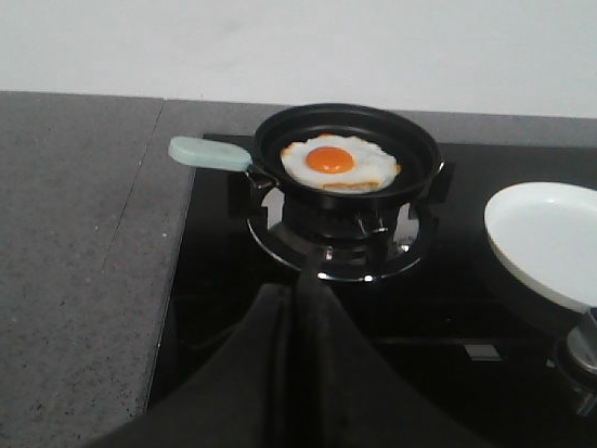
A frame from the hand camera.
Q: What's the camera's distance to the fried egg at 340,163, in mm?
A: Roughly 460 mm.
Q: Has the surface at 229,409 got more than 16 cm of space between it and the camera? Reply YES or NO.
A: NO
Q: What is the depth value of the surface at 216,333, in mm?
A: The depth is 398 mm.
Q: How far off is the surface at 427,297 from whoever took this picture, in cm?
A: Approximately 44.1 cm.
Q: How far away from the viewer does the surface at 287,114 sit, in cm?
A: Looks like 50.6 cm.
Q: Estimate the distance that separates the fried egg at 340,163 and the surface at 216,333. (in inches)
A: roughly 7.0 in
